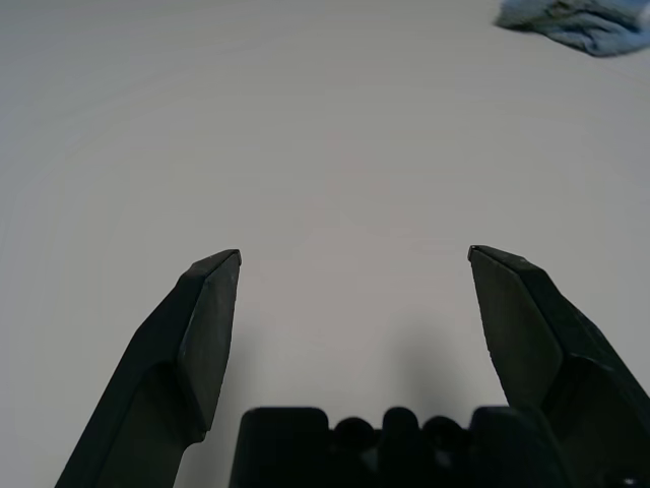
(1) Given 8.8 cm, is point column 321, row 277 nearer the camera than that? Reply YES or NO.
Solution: NO.
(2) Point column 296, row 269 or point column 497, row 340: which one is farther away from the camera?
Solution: point column 296, row 269
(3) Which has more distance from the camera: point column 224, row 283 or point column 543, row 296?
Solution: point column 224, row 283
